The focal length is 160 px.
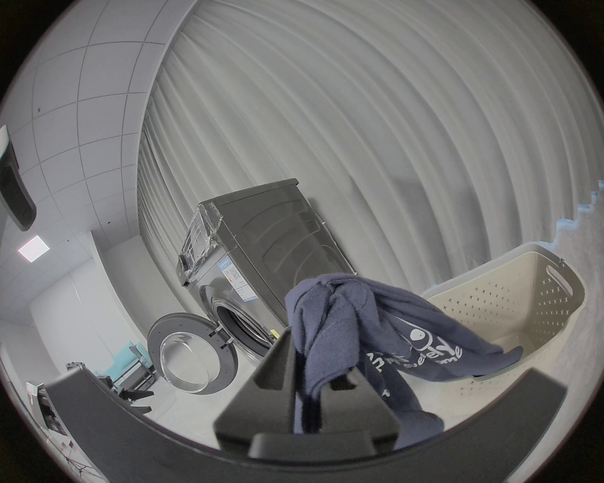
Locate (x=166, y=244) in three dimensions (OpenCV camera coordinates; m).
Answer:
(-2.066, 0.062, 2.080)

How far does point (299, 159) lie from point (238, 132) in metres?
0.44

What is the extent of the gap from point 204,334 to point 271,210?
0.63 m

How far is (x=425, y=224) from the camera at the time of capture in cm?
60.3

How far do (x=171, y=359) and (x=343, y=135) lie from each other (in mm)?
1281

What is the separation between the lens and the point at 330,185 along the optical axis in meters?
0.75

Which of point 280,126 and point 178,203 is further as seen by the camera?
point 178,203

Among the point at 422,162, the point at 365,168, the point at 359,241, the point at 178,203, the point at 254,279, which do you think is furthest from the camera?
the point at 178,203

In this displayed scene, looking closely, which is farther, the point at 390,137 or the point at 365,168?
the point at 365,168

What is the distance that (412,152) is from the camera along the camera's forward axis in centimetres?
49.2

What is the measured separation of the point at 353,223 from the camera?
77.0 cm

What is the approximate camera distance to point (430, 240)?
0.62 meters

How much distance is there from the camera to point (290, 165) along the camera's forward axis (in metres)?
0.73

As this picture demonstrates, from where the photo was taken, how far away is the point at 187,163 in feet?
3.59

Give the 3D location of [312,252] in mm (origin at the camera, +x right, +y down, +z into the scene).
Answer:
(35, 39, 509)

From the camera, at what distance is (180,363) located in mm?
544

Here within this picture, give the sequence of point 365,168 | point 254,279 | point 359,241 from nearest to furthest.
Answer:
point 254,279
point 365,168
point 359,241

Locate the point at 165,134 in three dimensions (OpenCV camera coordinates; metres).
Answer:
(-1.285, -1.009, 1.090)

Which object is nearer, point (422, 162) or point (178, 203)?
point (422, 162)

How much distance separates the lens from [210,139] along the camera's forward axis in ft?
2.98

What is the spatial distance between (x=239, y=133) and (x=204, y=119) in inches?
15.50

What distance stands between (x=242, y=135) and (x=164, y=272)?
368.8 cm

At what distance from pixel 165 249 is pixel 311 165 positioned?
2753mm
